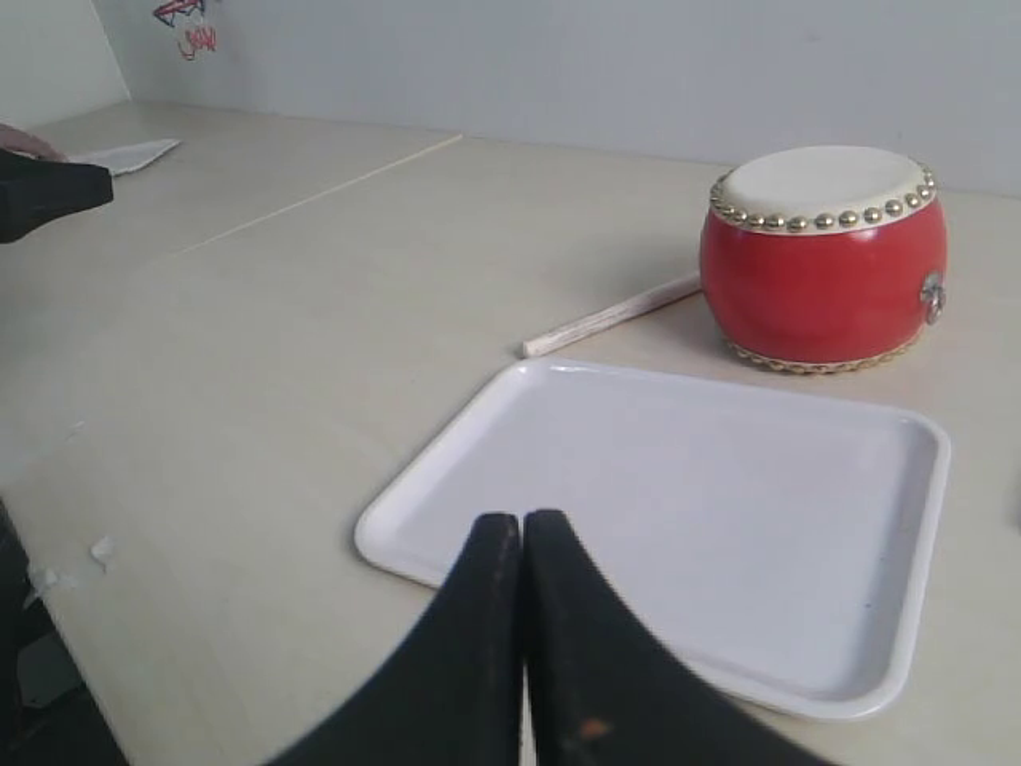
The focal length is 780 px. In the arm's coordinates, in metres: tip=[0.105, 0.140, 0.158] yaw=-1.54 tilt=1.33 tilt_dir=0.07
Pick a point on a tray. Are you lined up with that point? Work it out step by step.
Tray: pixel (760, 519)
Going straight down, the gripper lands: below the image
Gap right in the image ~ 0.091 m
Gap up in the image ~ 0.189 m
Image right, in the arm's axes = (cos(yaw), sin(yaw)) = (cos(-1.54), sin(-1.54)) = (0.031, -1.000)
Image up, in the arm's axes = (-sin(yaw), cos(yaw)) = (1.000, 0.031)
Move = gap right * image right + gap up * image up = 0.091 * (0.031, -1.000) + 0.189 * (1.000, 0.031) = (0.192, -0.085) m
Goal = tip + move = (0.105, 0.140) + (0.192, -0.085) = (0.297, 0.055) m
Length of the move = sqrt(0.192**2 + (-0.085)**2) = 0.210 m
Lined up (within 0.02 m)? 0.210 >= 0.02, so no
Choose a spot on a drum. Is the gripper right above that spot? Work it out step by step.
Drum: pixel (823, 248)
Going straight down, the gripper lands: below the image
Gap right in the image ~ 0.154 m
Gap up in the image ~ 0.303 m
Image right, in the arm's axes = (cos(yaw), sin(yaw)) = (cos(-1.54), sin(-1.54)) = (0.031, -1.000)
Image up, in the arm's axes = (-sin(yaw), cos(yaw)) = (1.000, 0.031)
Move = gap right * image right + gap up * image up = 0.154 * (0.031, -1.000) + 0.303 * (1.000, 0.031) = (0.308, -0.145) m
Goal = tip + move = (0.105, 0.140) + (0.308, -0.145) = (0.413, -0.005) m
Length of the move = sqrt(0.308**2 + (-0.145)**2) = 0.340 m
Lined up (within 0.02 m)? 0.340 >= 0.02, so no
